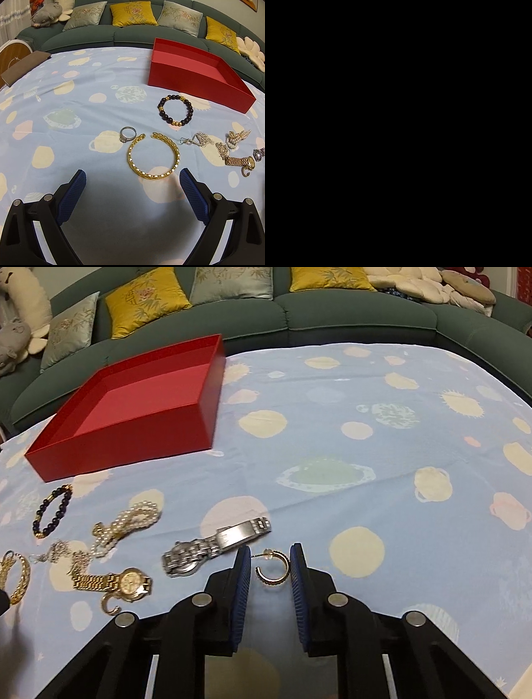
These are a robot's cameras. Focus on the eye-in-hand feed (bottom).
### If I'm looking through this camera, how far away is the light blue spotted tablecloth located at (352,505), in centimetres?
17.0cm

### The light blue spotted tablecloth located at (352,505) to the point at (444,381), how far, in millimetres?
280mm

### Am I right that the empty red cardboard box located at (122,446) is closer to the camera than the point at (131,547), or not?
No

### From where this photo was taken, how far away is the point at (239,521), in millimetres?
173mm

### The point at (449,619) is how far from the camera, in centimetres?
10.5cm

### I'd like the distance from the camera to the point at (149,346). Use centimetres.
79.0cm

